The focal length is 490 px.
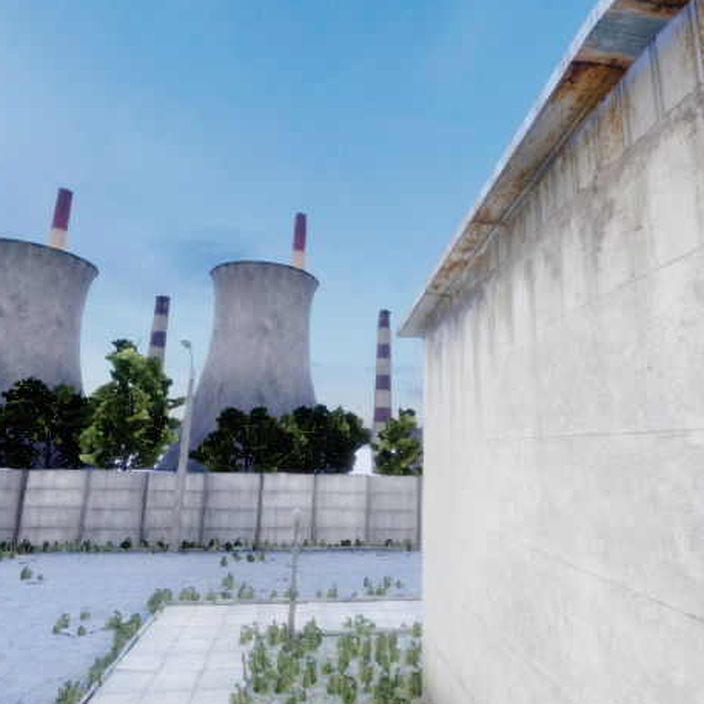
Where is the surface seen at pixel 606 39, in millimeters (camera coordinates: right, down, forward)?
(2340, -2871, 4344)

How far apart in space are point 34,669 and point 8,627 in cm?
354

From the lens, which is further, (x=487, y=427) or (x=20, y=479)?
(x=20, y=479)

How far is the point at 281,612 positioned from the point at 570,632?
42.3 ft

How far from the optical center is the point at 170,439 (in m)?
31.0

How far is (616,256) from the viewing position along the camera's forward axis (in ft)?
15.4

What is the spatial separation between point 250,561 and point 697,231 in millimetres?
22931

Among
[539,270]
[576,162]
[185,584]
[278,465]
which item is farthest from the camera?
[278,465]

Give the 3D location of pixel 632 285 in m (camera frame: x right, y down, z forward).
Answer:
(2.62, -0.62, 4.44)

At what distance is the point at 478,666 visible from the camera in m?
7.64

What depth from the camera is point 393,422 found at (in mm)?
33472

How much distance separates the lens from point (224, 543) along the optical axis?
2625 centimetres

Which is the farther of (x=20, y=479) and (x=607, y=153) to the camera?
(x=20, y=479)

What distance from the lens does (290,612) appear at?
13.2 meters

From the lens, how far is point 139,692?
1080 cm

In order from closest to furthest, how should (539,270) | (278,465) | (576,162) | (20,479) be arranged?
(576,162) < (539,270) < (20,479) < (278,465)

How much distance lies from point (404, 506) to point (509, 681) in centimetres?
2137

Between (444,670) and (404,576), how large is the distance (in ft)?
39.2

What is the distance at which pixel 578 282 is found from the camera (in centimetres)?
535

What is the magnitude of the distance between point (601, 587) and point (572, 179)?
14.4ft

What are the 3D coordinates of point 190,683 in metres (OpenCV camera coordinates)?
(-3.52, 7.28, 11.22)

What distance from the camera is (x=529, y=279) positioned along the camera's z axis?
6.55m

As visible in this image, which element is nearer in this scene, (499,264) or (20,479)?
(499,264)
